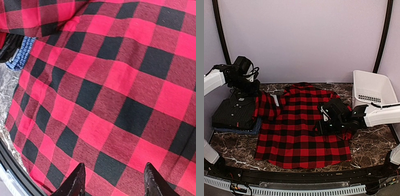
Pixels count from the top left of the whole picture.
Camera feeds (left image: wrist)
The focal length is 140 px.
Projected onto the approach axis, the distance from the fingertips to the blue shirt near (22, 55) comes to 9.5 in.
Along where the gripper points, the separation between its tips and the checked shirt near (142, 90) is 4.2 in.
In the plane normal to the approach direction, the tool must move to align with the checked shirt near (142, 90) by 1.4 in to the right and 0.7 in up.
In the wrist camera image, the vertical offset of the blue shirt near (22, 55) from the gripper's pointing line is 2.4 in up.
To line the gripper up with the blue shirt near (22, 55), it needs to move 9.1 in to the left.
